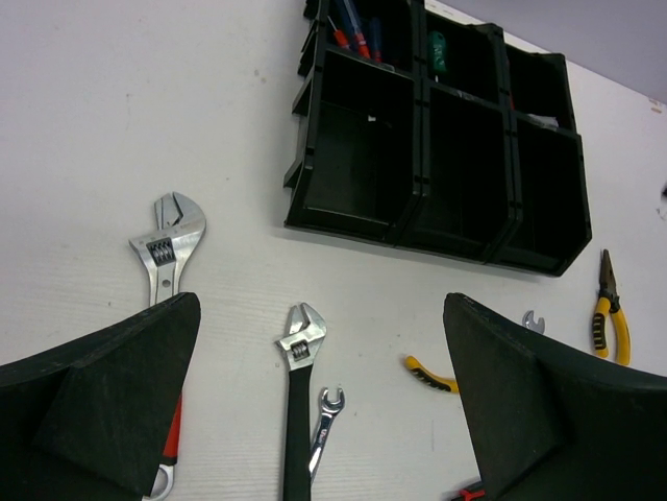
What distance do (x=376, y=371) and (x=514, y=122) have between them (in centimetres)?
32.4

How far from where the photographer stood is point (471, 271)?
1.627 feet

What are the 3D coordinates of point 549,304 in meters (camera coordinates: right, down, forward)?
(0.281, 0.063, 0.532)

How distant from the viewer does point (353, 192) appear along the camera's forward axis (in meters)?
0.46

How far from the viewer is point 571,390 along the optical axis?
2.73 inches

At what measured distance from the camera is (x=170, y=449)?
1.046 feet

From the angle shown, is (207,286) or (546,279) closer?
(207,286)

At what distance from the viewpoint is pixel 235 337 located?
370mm

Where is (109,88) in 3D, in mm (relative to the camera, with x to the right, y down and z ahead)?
(-217, -161, 386)

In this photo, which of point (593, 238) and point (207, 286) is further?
point (593, 238)

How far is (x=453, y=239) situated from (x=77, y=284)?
36.2 cm

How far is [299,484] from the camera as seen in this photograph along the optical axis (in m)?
0.35

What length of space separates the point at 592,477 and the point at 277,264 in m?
0.35

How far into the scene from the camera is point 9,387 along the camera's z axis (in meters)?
0.06

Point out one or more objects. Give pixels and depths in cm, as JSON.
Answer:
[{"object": "black-handled wrench", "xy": [297, 397], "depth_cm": 37.0}, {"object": "small spanner", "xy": [324, 428], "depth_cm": 37.6}]

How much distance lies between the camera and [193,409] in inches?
13.46

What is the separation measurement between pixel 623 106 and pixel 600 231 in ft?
0.95

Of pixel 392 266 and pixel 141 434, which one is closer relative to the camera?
pixel 141 434
